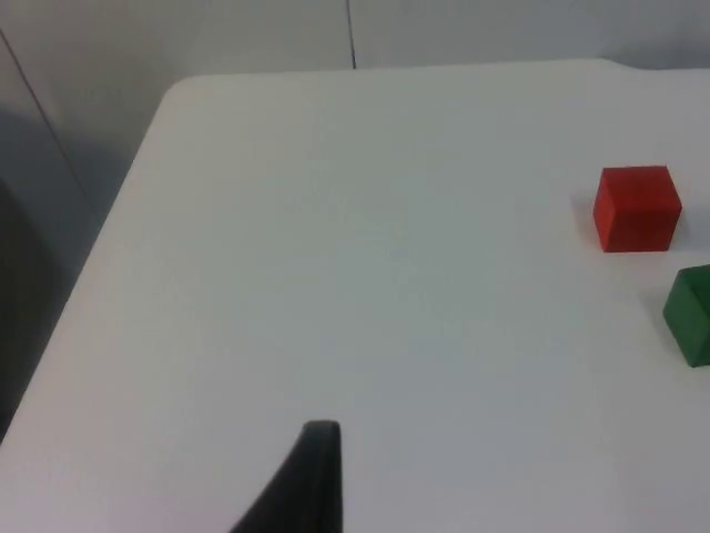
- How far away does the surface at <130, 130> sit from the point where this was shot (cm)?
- It's 85.0cm away.
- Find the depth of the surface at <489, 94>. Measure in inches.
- Estimated at 28.2in.
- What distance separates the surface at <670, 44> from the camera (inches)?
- That's 28.6in.
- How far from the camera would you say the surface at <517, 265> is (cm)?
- The camera is 55.2cm from the surface at <517, 265>.
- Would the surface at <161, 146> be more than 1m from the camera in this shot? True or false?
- false
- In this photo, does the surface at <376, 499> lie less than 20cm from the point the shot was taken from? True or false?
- false
